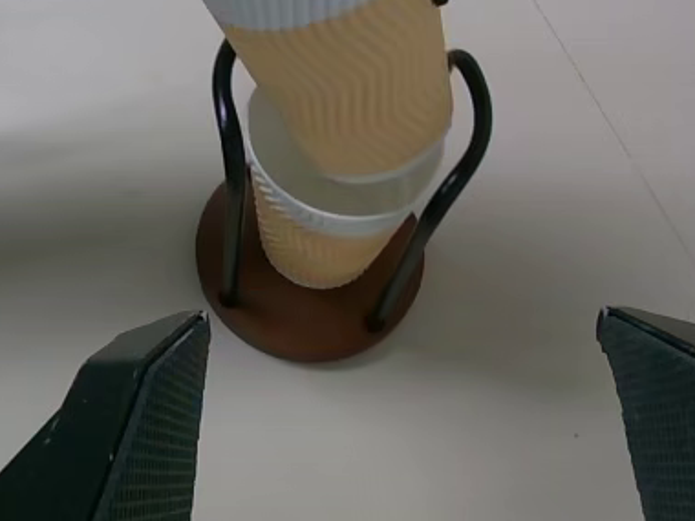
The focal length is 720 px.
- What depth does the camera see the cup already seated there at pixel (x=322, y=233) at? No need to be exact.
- It's 10 inches away.
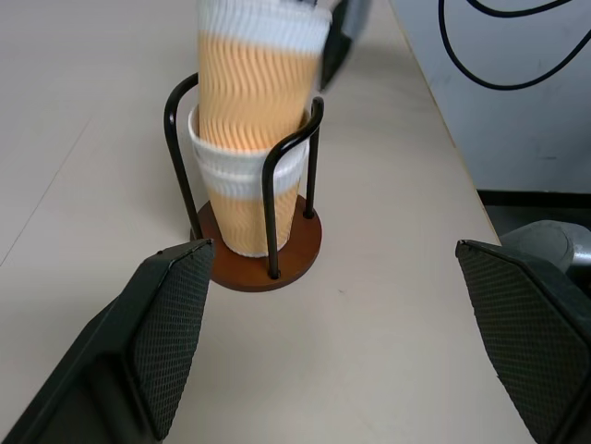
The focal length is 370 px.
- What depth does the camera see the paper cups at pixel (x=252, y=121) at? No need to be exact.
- It's 7 inches away.
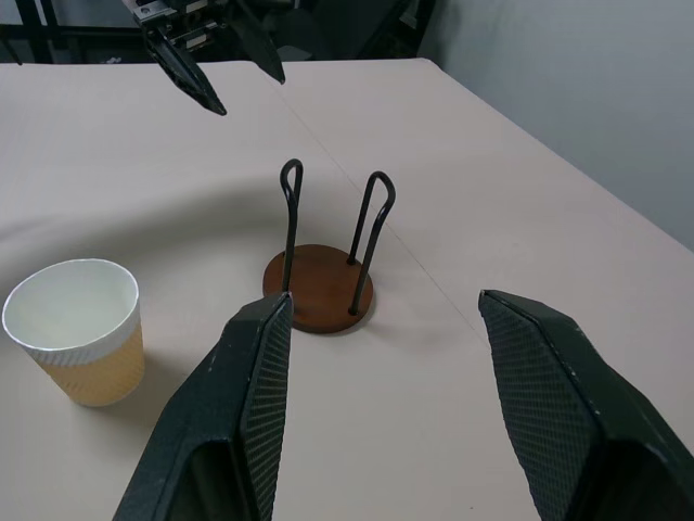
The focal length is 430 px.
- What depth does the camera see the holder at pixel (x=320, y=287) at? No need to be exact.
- It's 15 inches away.
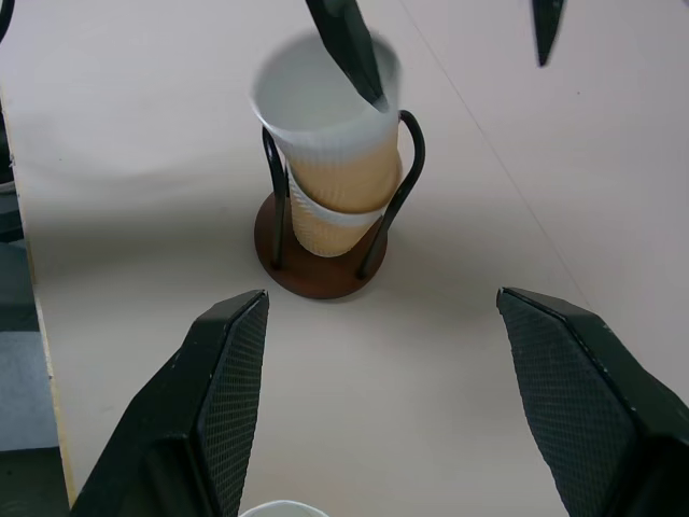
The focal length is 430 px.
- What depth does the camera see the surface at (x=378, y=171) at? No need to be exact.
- It's 9 inches away.
